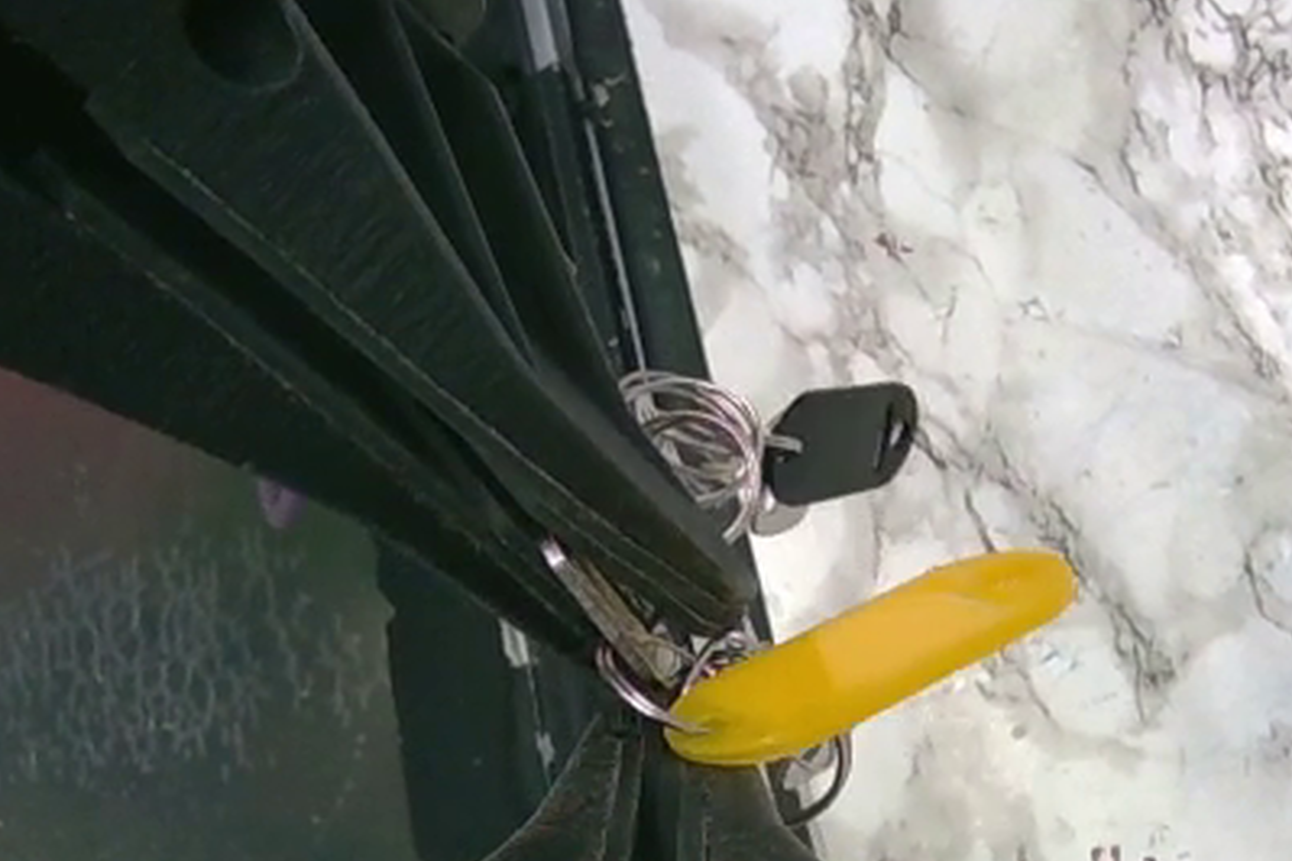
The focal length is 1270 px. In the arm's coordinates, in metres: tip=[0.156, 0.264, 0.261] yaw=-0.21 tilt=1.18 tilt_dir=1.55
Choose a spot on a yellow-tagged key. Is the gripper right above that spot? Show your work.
Yellow-tagged key: at (798, 694)
Where the gripper would land: (1078, 843)
Error right in the image: about 0.020 m (measured parallel to the ground, though from here the point appears left of the landing spot)
Error up in the image: about 0.002 m
Image right, in the arm's axes = (cos(yaw), sin(yaw)) = (cos(-0.21), sin(-0.21)) = (0.978, -0.208)
Image up, in the arm's axes = (-sin(yaw), cos(yaw)) = (0.208, 0.978)
Move = error right * image right + error up * image up = 0.020 * (0.978, -0.208) + 0.002 * (0.208, 0.978) = (0.020, -0.002) m
Goal = tip + move = (0.156, 0.264) + (0.020, -0.002) = (0.176, 0.262) m
Distance to move = sqrt(0.020^2 + (-0.002)^2) = 0.02010 m
Lined up (within 0.02 m)? 0.02010 >= 0.02, so no
